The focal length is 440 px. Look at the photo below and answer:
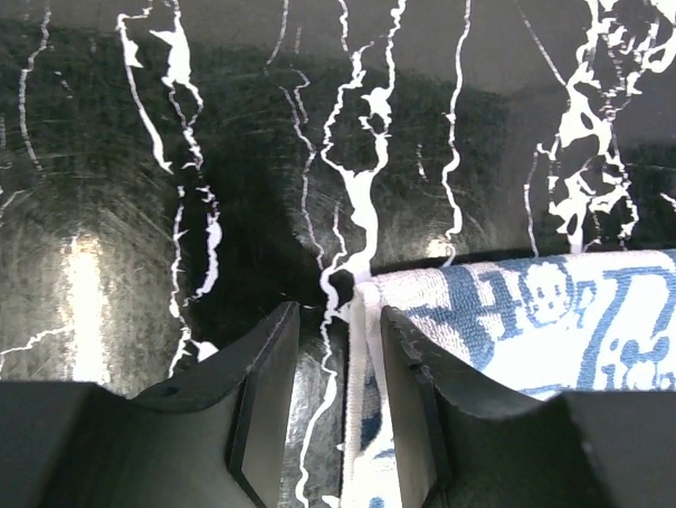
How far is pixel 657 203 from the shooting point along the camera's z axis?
200 millimetres

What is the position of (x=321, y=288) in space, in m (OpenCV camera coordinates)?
(-0.006, 0.012, 0.155)

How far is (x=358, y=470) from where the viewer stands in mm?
167

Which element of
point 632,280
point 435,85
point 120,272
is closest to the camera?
point 120,272

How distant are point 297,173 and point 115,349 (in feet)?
0.266

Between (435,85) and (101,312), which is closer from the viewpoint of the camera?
(101,312)

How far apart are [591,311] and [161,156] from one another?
0.175m

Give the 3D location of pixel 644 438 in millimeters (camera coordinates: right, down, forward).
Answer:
(23, 14, 31)

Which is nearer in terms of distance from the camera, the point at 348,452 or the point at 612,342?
the point at 348,452

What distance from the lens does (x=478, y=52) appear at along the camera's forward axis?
0.159 metres

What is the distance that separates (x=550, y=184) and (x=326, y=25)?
10.9 centimetres

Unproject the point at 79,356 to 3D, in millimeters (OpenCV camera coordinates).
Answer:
(-80, 32, 135)

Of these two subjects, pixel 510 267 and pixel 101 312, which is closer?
pixel 101 312

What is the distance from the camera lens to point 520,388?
0.177 metres

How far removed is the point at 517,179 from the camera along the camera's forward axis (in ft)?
0.568

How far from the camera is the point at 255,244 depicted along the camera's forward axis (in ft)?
0.478

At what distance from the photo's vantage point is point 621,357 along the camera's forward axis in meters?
0.195

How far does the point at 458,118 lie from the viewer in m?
0.161

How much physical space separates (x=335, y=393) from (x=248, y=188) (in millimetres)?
82

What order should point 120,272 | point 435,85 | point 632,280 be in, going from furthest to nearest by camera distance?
point 632,280 > point 435,85 > point 120,272

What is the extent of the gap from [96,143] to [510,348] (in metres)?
0.159

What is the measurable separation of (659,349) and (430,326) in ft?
0.422

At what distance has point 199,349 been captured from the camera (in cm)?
14.6
